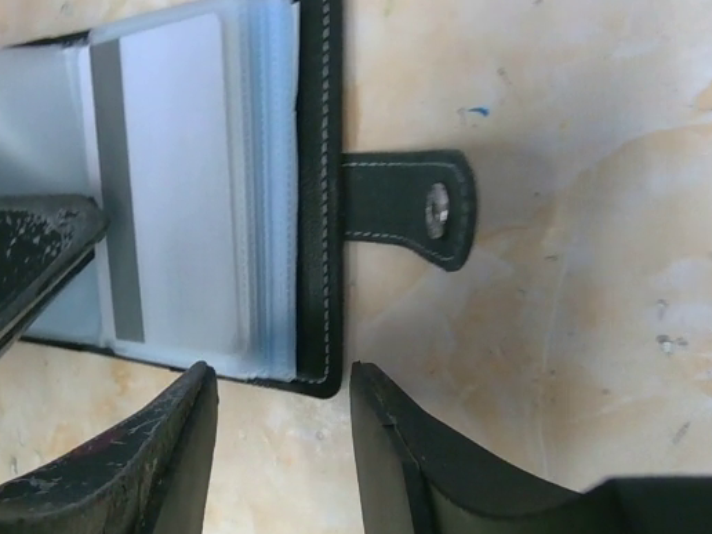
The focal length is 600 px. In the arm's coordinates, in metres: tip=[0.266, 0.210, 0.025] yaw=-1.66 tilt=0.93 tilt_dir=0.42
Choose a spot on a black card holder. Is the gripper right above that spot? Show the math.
Black card holder: at (377, 198)
Spot straight below the gripper: (310, 364)
Error right in the picture ≈ 0.019 m
Error up in the picture ≈ 0.044 m
Picture right, in the arm's axes = (cos(yaw), sin(yaw)) = (cos(-1.66), sin(-1.66)) = (-0.089, -0.996)
Picture up, in the arm's axes = (-sin(yaw), cos(yaw)) = (0.996, -0.089)
Move = error right * picture right + error up * picture up = 0.019 * (-0.089, -0.996) + 0.044 * (0.996, -0.089) = (0.042, -0.023) m
Target = tip + move = (0.266, 0.210) + (0.042, -0.023) = (0.308, 0.187) m
Distance to move = sqrt(0.042^2 + (-0.023)^2) = 0.048 m
Lined up (within 0.02 m)? 0.048 >= 0.02, so no
